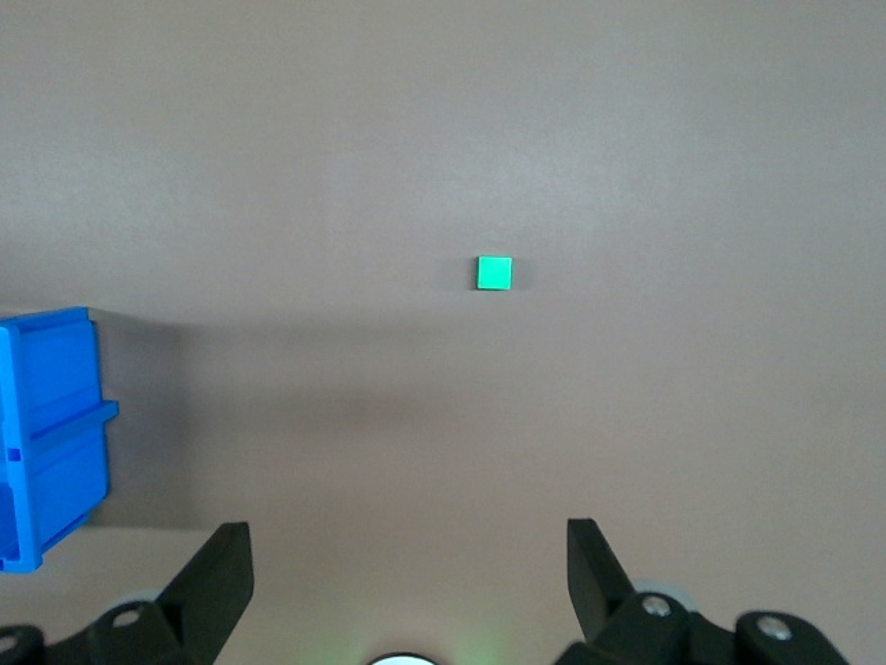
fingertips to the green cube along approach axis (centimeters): 43
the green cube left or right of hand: right
